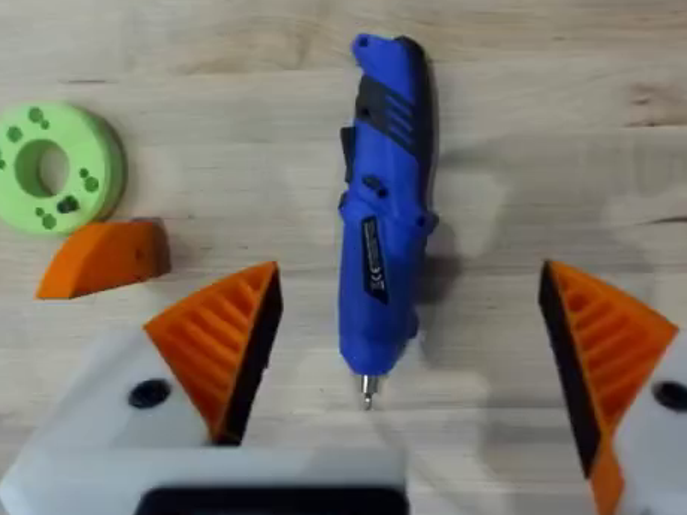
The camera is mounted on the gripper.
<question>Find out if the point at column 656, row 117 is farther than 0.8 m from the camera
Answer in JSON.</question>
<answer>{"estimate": false}</answer>
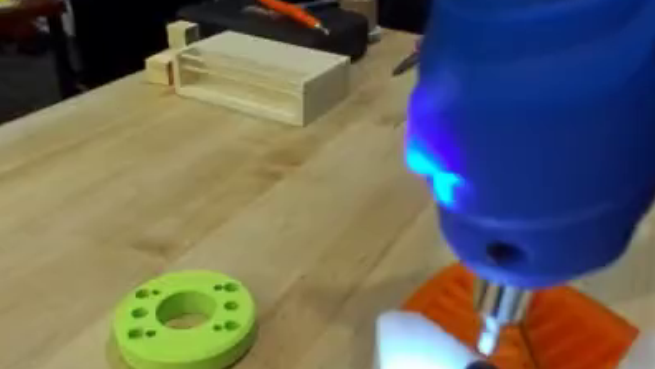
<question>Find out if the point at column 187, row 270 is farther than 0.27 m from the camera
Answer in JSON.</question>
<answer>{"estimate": true}</answer>
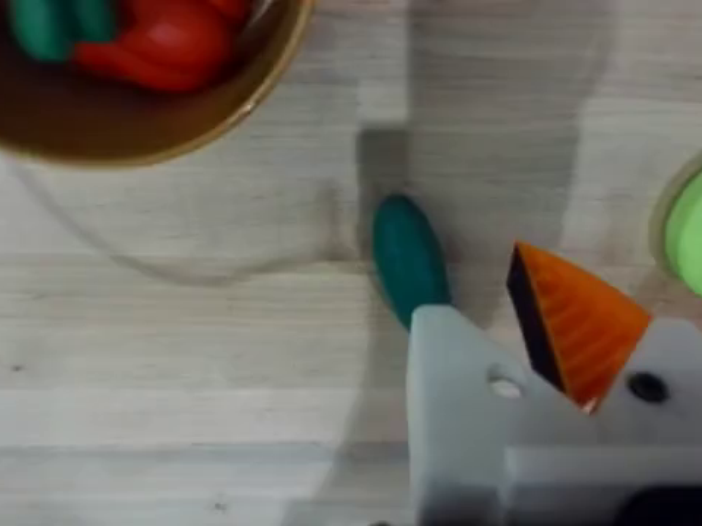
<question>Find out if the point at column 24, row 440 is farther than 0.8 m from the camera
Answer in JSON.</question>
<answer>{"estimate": false}</answer>
